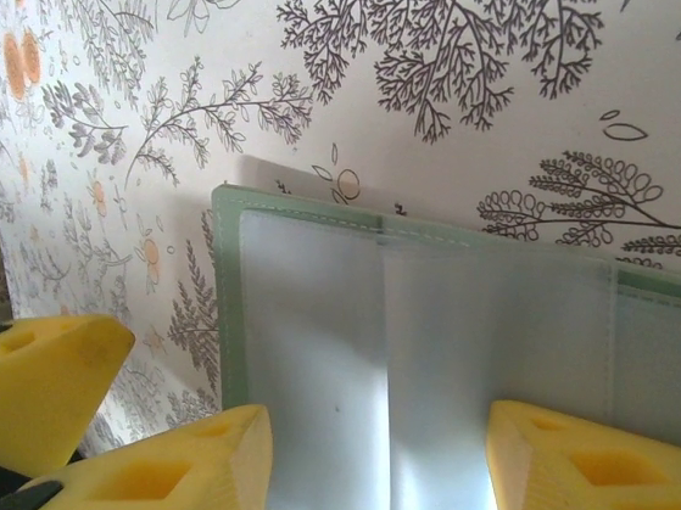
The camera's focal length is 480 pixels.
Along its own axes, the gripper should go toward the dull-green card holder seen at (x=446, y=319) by 13mm to the right and 16mm up.
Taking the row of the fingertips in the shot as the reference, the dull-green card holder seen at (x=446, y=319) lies above it.
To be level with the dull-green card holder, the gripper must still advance 12mm.
